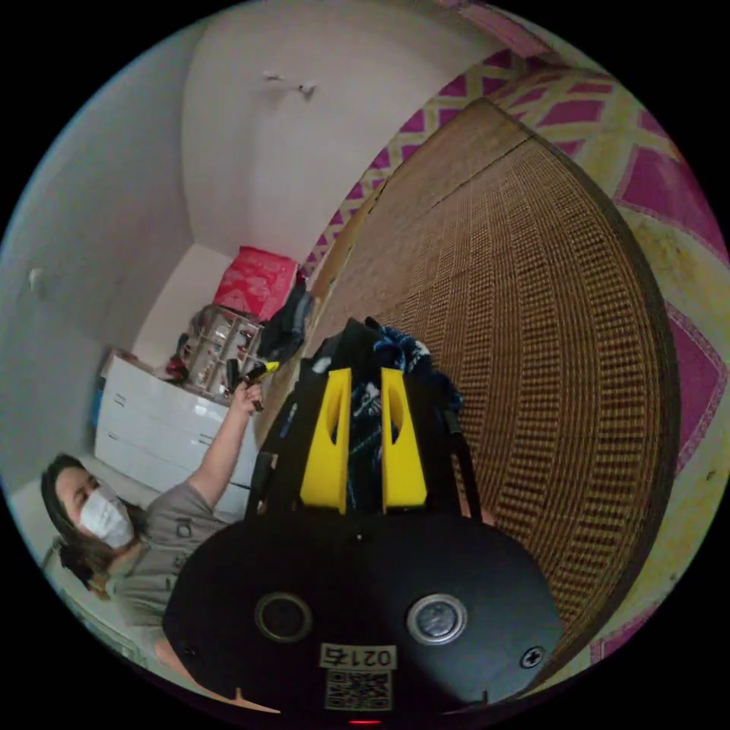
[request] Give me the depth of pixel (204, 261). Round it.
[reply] about 315 cm
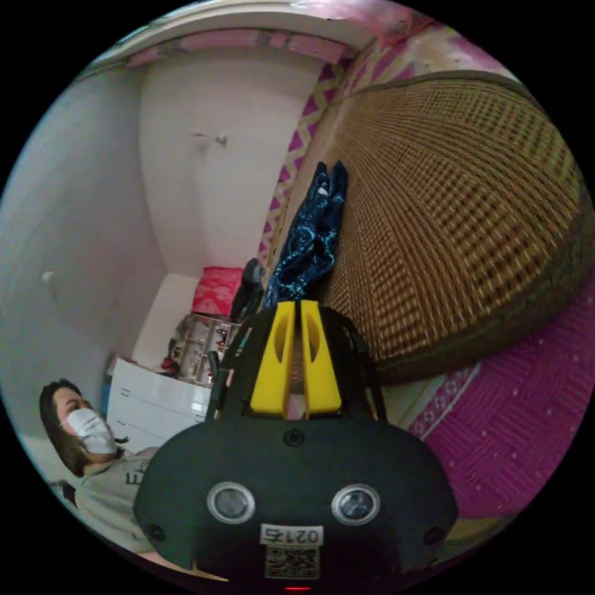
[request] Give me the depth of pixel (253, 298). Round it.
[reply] about 108 cm
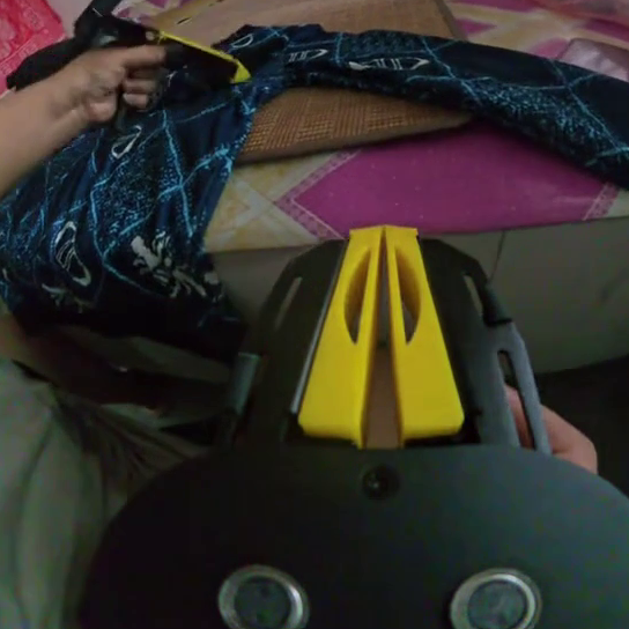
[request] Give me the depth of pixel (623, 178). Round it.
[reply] about 18 cm
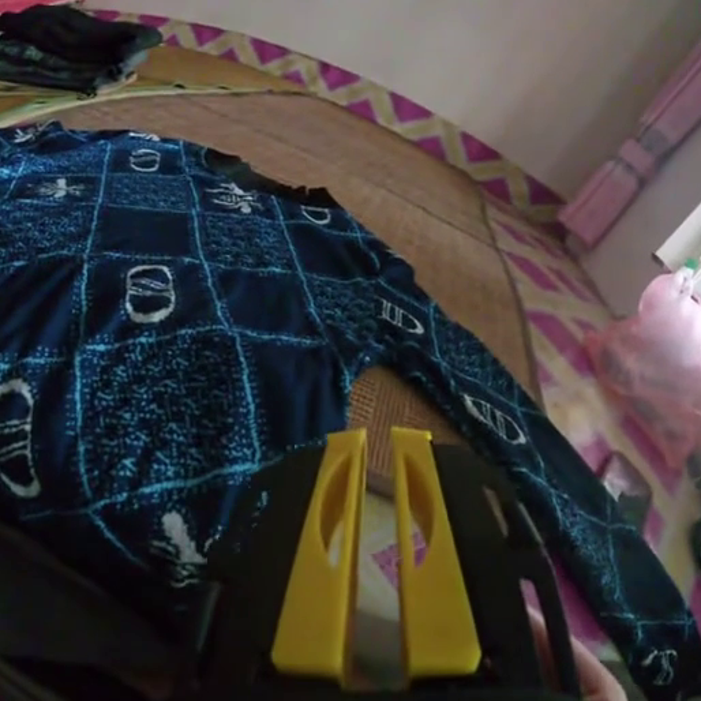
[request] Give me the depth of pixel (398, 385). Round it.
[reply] about 44 cm
